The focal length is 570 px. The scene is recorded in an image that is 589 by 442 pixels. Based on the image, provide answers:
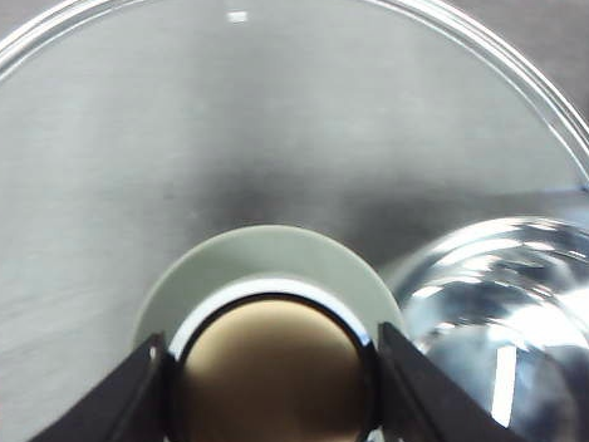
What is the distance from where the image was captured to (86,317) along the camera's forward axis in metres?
0.449

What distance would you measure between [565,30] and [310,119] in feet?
0.899

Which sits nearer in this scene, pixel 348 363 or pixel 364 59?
pixel 348 363

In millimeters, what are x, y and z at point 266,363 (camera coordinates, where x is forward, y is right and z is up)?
(111, -5, -28)

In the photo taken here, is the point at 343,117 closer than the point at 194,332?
No

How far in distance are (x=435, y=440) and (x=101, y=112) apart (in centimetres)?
47.1

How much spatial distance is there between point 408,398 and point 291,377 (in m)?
0.024

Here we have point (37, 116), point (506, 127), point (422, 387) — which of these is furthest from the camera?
point (506, 127)

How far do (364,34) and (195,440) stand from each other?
497 millimetres

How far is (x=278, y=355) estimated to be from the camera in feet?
0.366

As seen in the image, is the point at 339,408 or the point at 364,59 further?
the point at 364,59

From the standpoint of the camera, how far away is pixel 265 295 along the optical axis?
114mm

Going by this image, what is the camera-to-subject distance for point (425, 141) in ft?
1.706

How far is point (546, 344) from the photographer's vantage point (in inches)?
16.48

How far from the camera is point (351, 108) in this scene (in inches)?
20.57

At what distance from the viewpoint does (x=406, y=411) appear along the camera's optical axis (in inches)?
3.94

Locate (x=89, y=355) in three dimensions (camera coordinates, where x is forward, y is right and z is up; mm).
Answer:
(441, -158, -104)

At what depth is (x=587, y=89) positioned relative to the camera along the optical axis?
0.551 metres

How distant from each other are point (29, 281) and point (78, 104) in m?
0.159

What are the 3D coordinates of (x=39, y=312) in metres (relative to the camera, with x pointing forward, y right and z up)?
(0.446, -0.200, -0.071)

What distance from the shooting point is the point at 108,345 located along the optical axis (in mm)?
445

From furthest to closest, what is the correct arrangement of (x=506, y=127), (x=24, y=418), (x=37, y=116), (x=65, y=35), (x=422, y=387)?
1. (x=506, y=127)
2. (x=37, y=116)
3. (x=24, y=418)
4. (x=65, y=35)
5. (x=422, y=387)

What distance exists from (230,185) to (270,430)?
1.285 ft
